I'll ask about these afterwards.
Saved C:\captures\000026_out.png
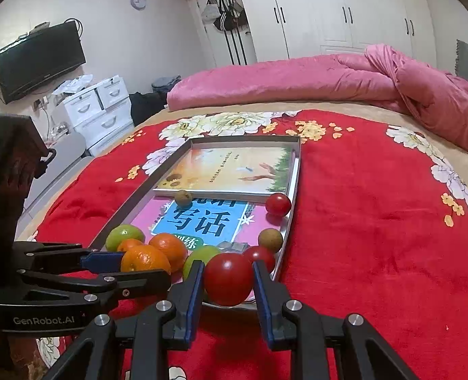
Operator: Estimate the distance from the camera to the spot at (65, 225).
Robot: 31.7 cm.
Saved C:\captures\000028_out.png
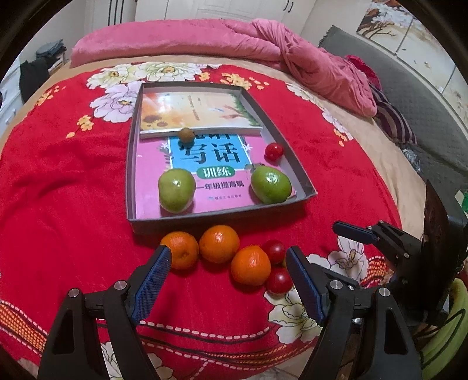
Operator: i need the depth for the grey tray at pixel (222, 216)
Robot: 17.7 cm.
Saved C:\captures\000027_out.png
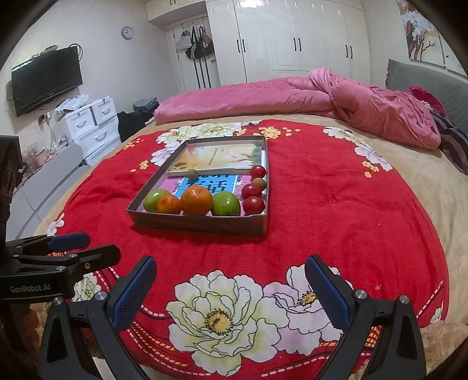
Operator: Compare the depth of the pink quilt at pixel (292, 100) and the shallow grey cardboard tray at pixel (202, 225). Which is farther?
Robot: The pink quilt.
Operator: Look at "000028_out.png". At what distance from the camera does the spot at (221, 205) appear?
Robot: 21.0 cm.
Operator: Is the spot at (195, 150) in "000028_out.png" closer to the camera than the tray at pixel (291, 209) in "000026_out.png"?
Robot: No.
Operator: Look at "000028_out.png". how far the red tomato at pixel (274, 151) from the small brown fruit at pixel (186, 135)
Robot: 13.2 cm.
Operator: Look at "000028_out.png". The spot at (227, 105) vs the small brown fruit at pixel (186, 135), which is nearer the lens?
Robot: The small brown fruit at pixel (186, 135).
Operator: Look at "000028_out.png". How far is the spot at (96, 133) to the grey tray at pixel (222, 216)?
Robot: 23.2 cm.
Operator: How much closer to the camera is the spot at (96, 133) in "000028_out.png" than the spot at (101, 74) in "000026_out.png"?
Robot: 124.1 cm.
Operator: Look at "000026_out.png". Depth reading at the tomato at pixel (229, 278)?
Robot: 10.3 cm.
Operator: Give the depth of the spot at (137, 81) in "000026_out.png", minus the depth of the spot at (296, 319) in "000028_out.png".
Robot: 171.2 cm.
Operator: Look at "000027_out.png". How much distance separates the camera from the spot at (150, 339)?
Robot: 15.2 cm.
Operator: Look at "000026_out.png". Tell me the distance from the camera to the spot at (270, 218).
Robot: 24.1 cm.
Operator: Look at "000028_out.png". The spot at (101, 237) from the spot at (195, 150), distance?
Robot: 16.8 cm.
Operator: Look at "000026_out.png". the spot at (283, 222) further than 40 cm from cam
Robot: No.
